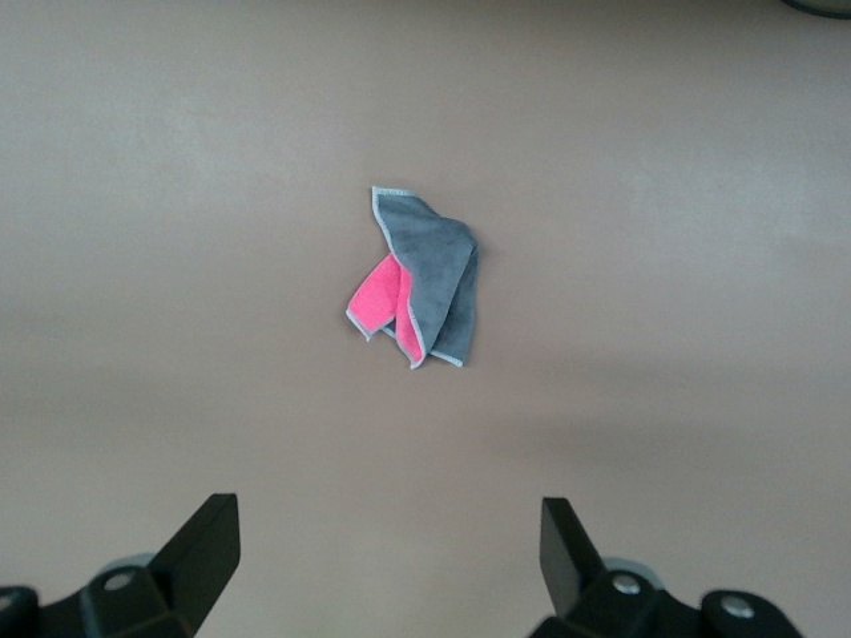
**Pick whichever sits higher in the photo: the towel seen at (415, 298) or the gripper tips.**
The towel seen at (415, 298).

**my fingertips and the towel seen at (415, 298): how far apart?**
Approximately 38.1cm.

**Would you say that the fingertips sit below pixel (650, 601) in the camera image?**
No.

